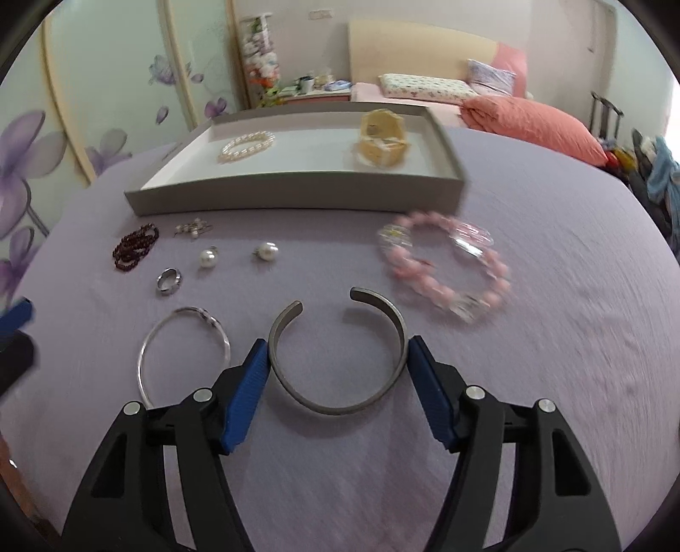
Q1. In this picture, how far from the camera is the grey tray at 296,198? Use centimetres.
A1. 18.7 cm.

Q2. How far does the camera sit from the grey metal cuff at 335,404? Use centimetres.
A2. 11.1 cm.

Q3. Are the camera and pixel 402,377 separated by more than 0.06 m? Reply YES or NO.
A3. YES.

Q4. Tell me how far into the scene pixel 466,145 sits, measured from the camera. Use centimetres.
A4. 27.4 cm.

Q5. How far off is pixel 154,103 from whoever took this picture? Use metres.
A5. 0.819 m.

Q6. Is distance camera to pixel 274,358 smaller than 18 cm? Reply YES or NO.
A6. YES.

